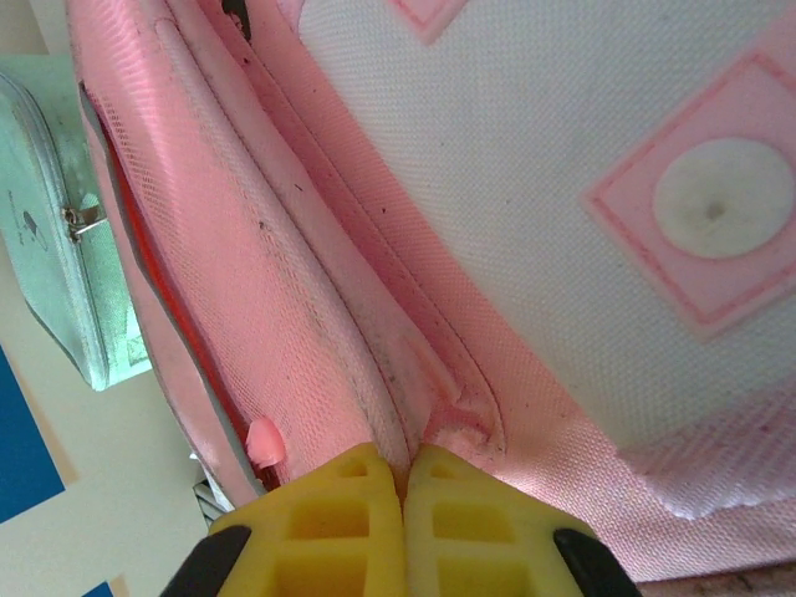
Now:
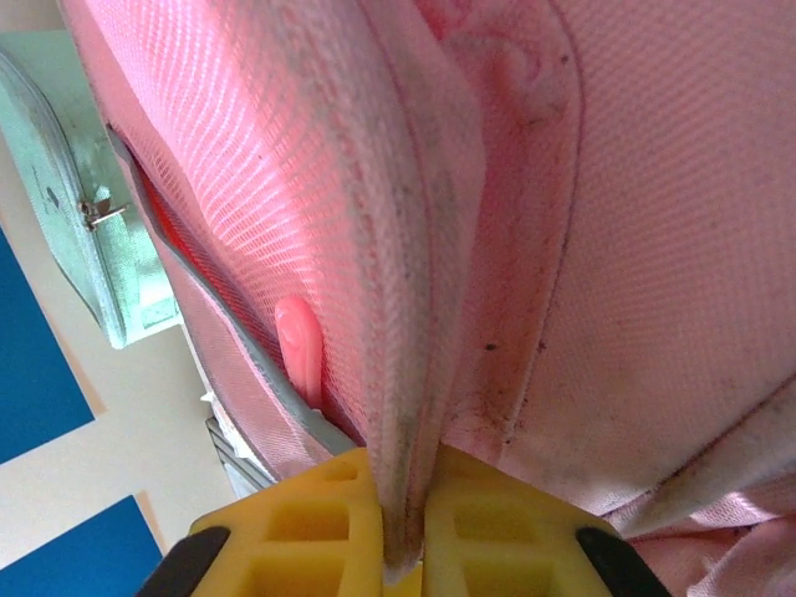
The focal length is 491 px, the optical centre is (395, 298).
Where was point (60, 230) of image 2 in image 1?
[36, 261]
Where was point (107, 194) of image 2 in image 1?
[95, 202]
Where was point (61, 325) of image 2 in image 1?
[30, 379]
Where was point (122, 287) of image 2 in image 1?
[107, 315]
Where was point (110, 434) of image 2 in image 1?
[82, 508]
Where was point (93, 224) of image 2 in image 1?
[78, 234]
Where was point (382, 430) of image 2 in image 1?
moved
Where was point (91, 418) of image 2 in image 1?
[61, 489]
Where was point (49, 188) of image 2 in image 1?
[26, 212]
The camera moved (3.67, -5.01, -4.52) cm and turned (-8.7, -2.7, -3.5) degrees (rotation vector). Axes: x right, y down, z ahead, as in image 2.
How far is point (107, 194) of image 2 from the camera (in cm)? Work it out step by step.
Match in image 1: (95, 202)
Lens distortion: small
With the camera's turn undone = (95, 202) rotated by (8.7, 2.7, 3.5) degrees = (122, 107)
Shift in y = 107 - 194 = -87 px
Pixels from centre = 107 - 298 = -191 px
Depth = (focal length · move down - pixels from centre · move ahead) / shift = (491 · (-5.01) - (-191) · (-4.52)) / (-87) = (-2459.91 - 863.32) / (-87) = -3323.23 / (-87) = 38.2 cm
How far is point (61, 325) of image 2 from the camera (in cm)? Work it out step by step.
Match in image 1: (30, 379)
Lens distortion: small
With the camera's turn undone = (30, 379) rotated by (8.7, 2.7, 3.5) degrees = (66, 282)
Shift in y = 282 - 325 = -43 px
Pixels from centre = 282 - 298 = -16 px
Depth = (focal length · move down - pixels from centre · move ahead) / shift = (491 · (-5.01) - (-16) · (-4.52)) / (-43) = (-2459.91 - 72.32) / (-43) = -2532.23 / (-43) = 58.9 cm
